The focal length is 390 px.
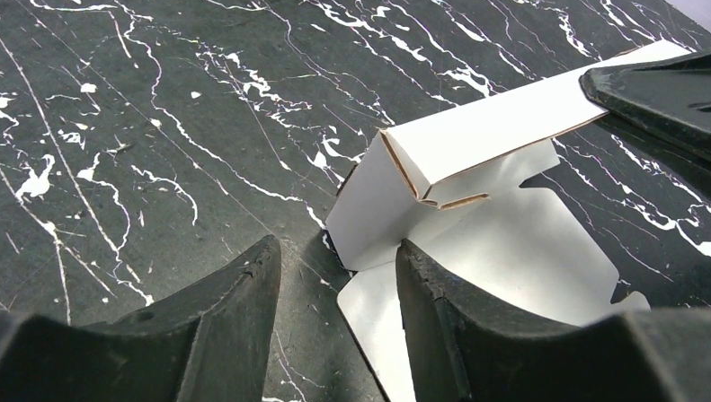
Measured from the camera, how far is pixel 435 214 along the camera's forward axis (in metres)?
0.143

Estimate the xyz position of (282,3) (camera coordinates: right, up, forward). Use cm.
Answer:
(-4.9, 13.4, 25.9)

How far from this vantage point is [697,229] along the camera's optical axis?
0.941ft

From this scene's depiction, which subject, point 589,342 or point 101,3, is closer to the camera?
point 589,342

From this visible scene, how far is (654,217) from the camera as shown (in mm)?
278

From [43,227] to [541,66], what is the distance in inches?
13.89

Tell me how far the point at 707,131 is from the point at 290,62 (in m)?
0.197

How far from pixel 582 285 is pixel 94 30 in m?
0.300

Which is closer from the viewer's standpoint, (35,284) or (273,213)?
(35,284)

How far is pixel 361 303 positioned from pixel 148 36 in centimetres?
18.3

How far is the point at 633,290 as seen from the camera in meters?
0.236

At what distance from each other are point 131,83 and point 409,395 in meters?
0.197

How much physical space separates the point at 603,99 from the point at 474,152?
0.066 m

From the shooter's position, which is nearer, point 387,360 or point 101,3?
point 387,360

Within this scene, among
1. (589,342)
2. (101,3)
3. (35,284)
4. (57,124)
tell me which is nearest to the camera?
(589,342)

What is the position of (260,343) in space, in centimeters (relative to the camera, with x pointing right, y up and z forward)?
(-2.9, -4.3, 11.5)

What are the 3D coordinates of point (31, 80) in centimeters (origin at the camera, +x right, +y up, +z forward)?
(-15.1, 5.6, 17.4)

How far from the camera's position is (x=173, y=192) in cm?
17.2

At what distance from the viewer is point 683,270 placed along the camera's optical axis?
25.9cm

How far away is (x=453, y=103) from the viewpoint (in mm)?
265

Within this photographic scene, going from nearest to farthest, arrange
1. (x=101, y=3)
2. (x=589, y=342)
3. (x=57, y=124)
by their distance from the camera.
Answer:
1. (x=589, y=342)
2. (x=57, y=124)
3. (x=101, y=3)

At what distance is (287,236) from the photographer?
179mm

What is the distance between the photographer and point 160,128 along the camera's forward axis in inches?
7.25
